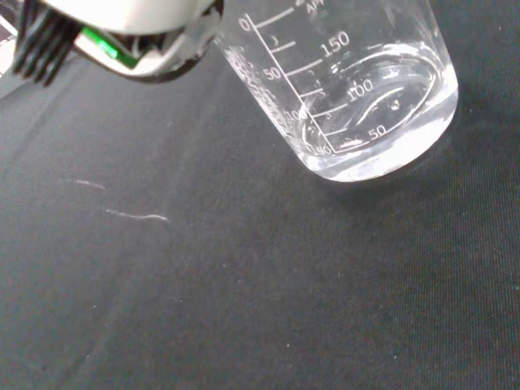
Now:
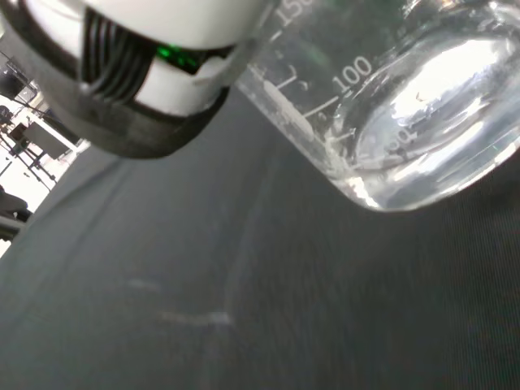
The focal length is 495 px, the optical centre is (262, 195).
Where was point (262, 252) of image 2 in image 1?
[199, 164]
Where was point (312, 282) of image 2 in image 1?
[236, 193]
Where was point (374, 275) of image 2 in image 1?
[284, 191]
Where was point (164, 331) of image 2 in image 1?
[107, 223]
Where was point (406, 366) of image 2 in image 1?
[294, 259]
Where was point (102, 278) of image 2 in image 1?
[50, 172]
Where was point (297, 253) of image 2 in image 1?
[227, 168]
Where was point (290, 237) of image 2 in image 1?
[223, 154]
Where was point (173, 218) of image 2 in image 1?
[120, 124]
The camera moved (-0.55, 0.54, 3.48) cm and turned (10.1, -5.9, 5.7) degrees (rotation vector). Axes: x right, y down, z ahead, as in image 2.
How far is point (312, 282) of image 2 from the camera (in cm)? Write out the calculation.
In image 1: (236, 193)
Lens distortion: small
Without the rotation = (236, 193) rotated by (-10.1, 5.9, -5.7) degrees = (291, 281)
Shift in x = 291 - 312 = -21 px
Pixels from centre = 291 - 262 = 29 px
Depth = (focal length * move right - pixels from centre * move ahead) / shift = (495 * (-0.55) - 29 * 3.48) / (-21) = (-272.25 - 100.92) / (-21) = -373.17 / (-21) = 17.8 cm
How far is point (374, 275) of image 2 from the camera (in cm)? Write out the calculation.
In image 1: (284, 191)
Lens distortion: small
Without the rotation = (284, 191) rotated by (-10.1, 5.9, -5.7) degrees = (340, 275)
Shift in x = 340 - 374 = -34 px
Pixels from centre = 340 - 262 = 78 px
Depth = (focal length * move right - pixels from centre * move ahead) / shift = (495 * (-0.55) - 78 * 3.48) / (-34) = (-272.25 - 271.44) / (-34) = -543.69 / (-34) = 16.0 cm
